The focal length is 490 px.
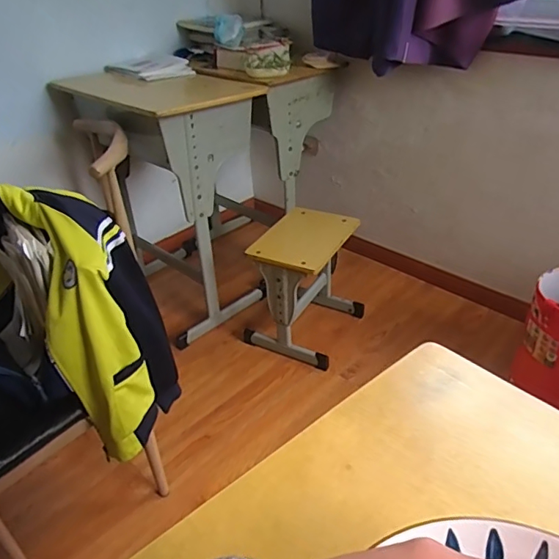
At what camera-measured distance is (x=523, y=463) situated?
384 mm

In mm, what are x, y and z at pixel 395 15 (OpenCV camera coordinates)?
(318, -724, 1340)

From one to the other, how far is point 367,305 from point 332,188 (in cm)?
51.9

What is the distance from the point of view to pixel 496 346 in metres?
1.571

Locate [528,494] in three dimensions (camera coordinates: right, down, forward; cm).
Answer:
(18.5, 15.9, 36.3)

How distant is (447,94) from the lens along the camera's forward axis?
5.038 feet

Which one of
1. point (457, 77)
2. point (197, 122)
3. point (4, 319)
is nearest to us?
point (4, 319)

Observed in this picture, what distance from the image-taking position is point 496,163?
1555mm

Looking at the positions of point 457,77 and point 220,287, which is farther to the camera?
point 220,287

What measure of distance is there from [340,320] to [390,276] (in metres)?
0.355

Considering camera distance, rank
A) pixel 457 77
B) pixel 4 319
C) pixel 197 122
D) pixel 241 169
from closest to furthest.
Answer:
pixel 4 319 < pixel 197 122 < pixel 457 77 < pixel 241 169

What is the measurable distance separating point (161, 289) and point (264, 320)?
1.446 ft

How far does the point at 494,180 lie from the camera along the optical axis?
5.193 ft

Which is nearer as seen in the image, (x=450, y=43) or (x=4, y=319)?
(x=4, y=319)

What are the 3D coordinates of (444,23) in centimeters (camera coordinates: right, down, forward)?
(44.3, -69.0, 131.8)

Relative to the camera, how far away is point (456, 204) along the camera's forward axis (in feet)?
5.629

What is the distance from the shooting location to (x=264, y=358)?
1597mm

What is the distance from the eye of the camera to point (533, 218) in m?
1.547

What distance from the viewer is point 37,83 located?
5.435 feet

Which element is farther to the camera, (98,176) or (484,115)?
(484,115)

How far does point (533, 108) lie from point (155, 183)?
1303mm

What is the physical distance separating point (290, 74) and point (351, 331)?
0.842 m

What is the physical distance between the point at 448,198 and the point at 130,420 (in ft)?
4.295
